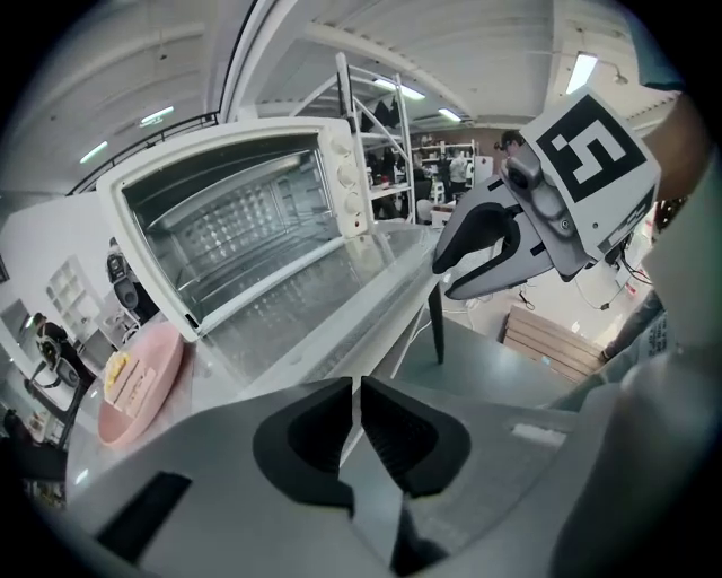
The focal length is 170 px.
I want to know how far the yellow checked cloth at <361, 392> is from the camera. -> No yellow checked cloth visible.
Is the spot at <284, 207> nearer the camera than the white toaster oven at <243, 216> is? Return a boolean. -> False
